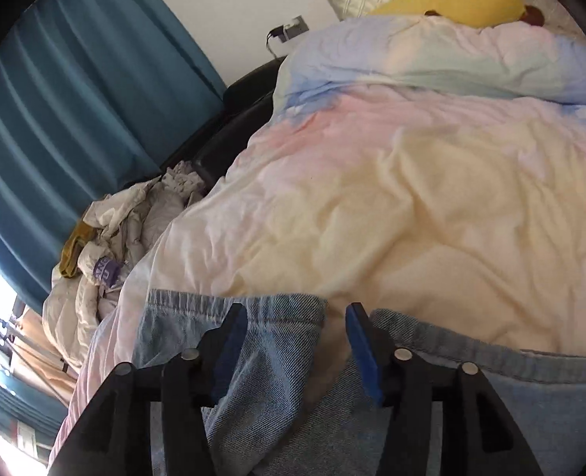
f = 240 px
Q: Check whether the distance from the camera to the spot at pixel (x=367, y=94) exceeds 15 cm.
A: yep
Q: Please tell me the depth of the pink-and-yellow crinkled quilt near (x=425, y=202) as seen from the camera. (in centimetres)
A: 17 cm
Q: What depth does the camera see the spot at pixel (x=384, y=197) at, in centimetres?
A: 18 cm
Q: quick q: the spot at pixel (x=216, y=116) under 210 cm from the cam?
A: yep
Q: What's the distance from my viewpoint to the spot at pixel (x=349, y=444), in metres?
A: 0.09 m
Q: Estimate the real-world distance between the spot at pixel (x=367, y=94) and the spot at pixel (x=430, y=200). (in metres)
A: 0.31 m
